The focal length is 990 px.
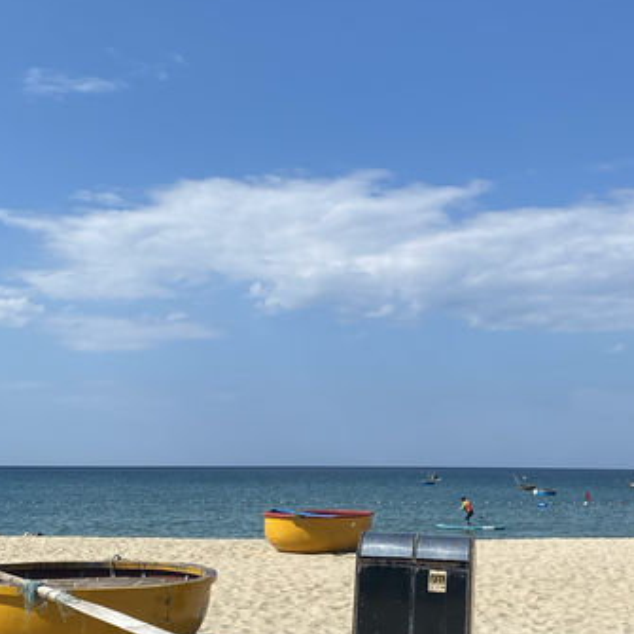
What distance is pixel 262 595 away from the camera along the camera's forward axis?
14781mm

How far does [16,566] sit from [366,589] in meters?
4.18

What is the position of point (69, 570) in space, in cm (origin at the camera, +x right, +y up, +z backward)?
(-287, -296, -1227)

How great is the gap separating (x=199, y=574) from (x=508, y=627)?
391cm

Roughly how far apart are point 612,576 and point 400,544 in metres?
8.71

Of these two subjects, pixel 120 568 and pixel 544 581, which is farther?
pixel 544 581

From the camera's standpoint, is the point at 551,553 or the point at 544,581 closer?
the point at 544,581

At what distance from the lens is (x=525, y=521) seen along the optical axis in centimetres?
5152

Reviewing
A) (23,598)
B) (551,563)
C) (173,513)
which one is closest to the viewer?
(23,598)

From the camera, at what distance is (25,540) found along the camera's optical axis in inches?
1164

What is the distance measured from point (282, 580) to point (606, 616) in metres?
5.47

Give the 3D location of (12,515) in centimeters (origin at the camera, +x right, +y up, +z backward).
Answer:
(-1776, -1159, -6168)

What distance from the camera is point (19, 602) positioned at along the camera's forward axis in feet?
30.9

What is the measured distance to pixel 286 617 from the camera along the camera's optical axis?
12848 millimetres

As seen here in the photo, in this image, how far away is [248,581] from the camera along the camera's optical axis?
1630cm

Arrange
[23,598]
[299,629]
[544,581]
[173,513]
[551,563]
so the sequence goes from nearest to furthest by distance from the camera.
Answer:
[23,598] → [299,629] → [544,581] → [551,563] → [173,513]

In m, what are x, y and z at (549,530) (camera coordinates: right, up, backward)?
(10.41, -9.50, -44.18)

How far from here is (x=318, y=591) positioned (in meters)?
15.3

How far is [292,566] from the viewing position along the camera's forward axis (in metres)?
18.5

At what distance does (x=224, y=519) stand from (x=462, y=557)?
45.5 metres

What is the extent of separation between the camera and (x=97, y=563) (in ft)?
40.2

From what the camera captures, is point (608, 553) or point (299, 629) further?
point (608, 553)

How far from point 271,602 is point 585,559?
8.96m
